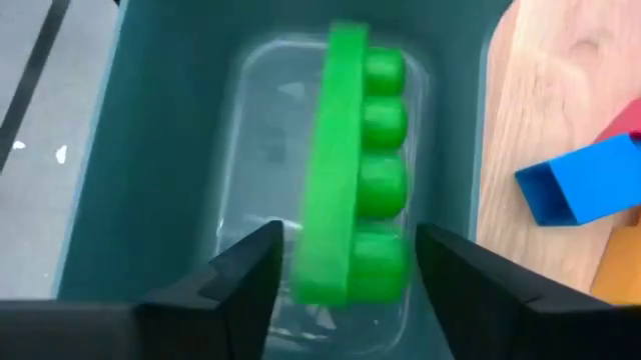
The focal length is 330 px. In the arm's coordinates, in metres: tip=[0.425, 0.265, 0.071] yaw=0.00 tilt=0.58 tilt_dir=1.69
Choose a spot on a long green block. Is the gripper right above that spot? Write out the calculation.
Long green block: at (351, 180)
Going straight down, the gripper lands at: (353, 239)
Offset right in the picture: about 0.000 m
Offset up in the picture: about 0.020 m
Picture right, in the arm's axes = (cos(yaw), sin(yaw)) = (cos(0.00), sin(0.00)) = (1.000, 0.000)
Picture up, in the arm's axes = (-sin(yaw), cos(yaw)) = (0.000, 1.000)
Move = offset right * picture right + offset up * picture up = 0.000 * (1.000, 0.000) + 0.020 * (0.000, 1.000) = (0.000, 0.020) m
New position = tip + move = (0.425, 0.265) + (0.000, 0.020) = (0.425, 0.285) m
Length of the move = sqrt(0.000^2 + 0.020^2) = 0.02000 m
Lined up (within 0.02 m)? 0.02000 >= 0.02, so no
